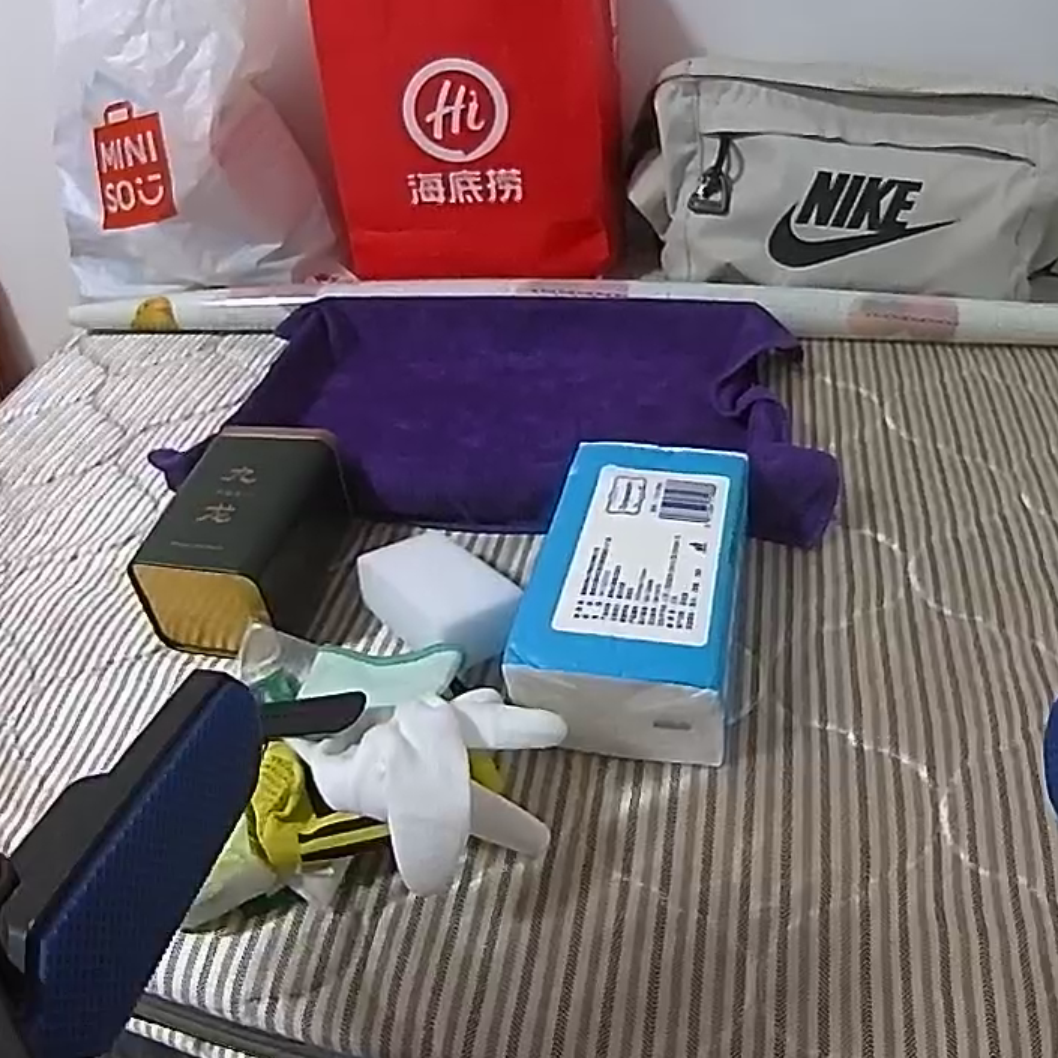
(1) From the viewpoint of the camera, is the glove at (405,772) to the right or left of the blue tissue box at (622,637)?
Solution: Left.
(2) with the purple cloth at (455,405) as reference, is the red paper bag at (464,68) up or down in the image
Solution: Up.
(3) Measured against the purple cloth at (455,405), does the blue tissue box at (622,637) sit left or right in the frame?
Solution: Right.
(4) Relative to the red paper bag at (464,68), how far left/right, up/down and forward/back is the blue tissue box at (622,637), using the camera's directions? [millimetres]
Solution: Right by 133 millimetres, down by 356 millimetres and back by 297 millimetres.
